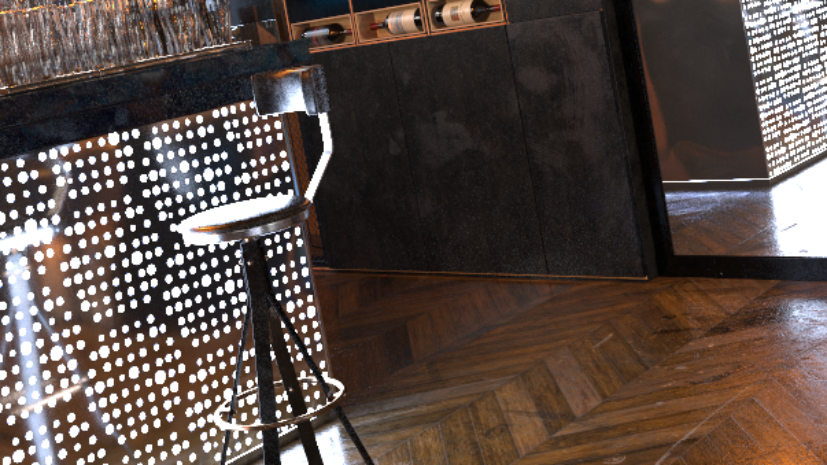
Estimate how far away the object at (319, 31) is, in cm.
564.1
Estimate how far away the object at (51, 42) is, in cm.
326.2
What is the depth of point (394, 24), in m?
5.292
